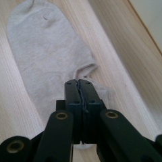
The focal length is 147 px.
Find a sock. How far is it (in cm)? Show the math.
Location: (46, 54)
Edge pixels: (20, 75), (87, 45)
Span in the image = √((87 − 20)² + (75 − 45)²) = 73 px
Physical span ≈ 8.9 cm
Distance = focal length × physical span ÷ span in the image = 147 × 8.9 ÷ 73 = 17.9 cm
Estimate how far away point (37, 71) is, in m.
0.179
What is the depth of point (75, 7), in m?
0.188
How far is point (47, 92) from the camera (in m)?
0.174
